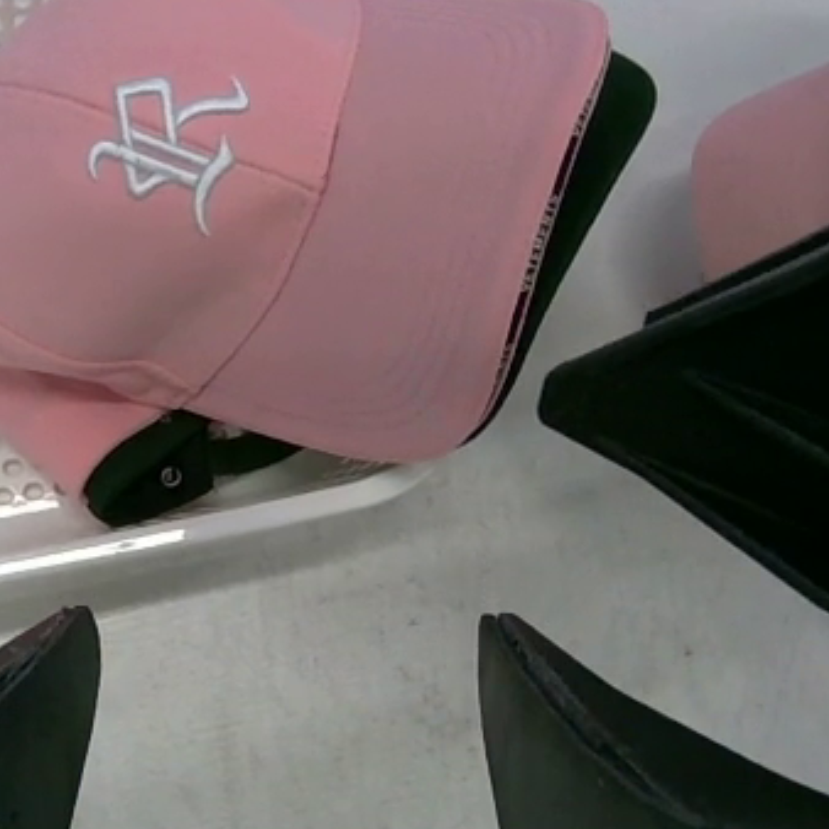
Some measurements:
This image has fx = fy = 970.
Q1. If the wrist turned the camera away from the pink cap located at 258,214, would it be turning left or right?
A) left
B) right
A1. B) right

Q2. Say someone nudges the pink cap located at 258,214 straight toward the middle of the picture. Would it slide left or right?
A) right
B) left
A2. A) right

